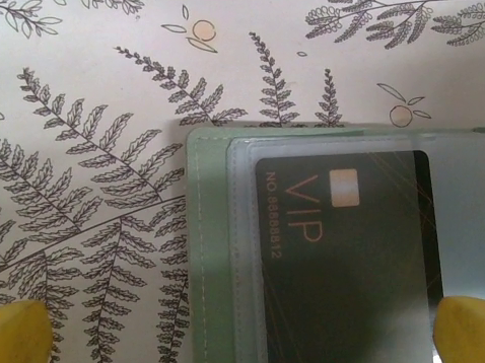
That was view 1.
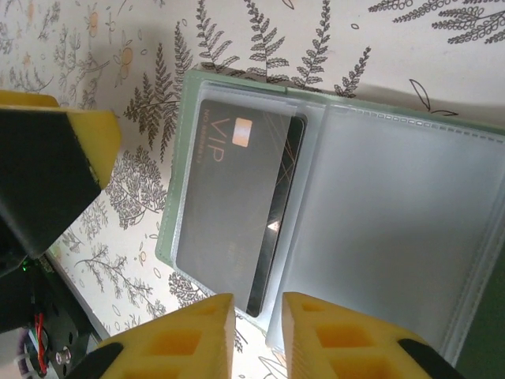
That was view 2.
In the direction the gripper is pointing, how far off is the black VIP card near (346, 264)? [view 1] About 2.3 cm.
